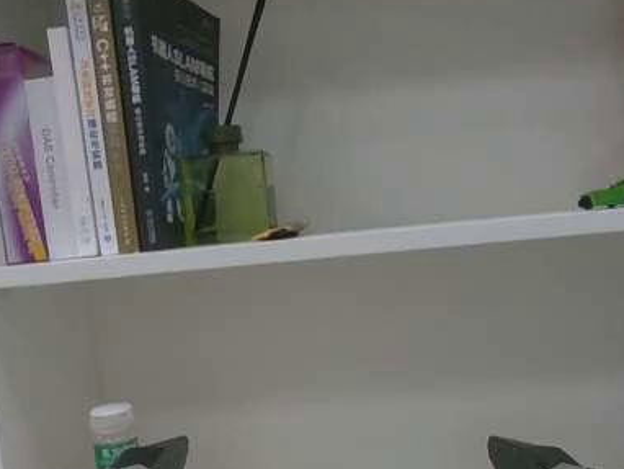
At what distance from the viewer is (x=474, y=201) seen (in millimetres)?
763

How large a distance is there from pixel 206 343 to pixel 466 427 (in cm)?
33.8

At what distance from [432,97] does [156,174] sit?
0.343 meters

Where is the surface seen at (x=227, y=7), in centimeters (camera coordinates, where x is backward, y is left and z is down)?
(-77.9, 9.9, -26.4)

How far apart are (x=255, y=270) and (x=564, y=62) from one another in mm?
428

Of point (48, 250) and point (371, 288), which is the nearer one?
point (48, 250)

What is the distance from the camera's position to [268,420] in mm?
788

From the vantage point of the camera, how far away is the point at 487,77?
75.9 centimetres

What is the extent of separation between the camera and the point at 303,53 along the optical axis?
2.540 ft

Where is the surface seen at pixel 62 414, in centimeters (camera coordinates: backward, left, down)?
(-69.1, 27.7, 19.9)

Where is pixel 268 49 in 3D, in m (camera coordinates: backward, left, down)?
(-0.775, 0.051, -0.214)

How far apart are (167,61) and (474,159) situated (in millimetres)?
361

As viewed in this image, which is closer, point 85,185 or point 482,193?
point 85,185

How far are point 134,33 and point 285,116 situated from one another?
0.741ft

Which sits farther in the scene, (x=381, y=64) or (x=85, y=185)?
(x=381, y=64)

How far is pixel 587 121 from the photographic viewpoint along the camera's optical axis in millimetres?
752

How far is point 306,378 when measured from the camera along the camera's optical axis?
78.3 centimetres

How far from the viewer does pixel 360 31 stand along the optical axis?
769 millimetres

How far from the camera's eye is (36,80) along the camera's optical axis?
608 millimetres

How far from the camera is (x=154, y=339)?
796 mm

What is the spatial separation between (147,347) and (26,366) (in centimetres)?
18.7
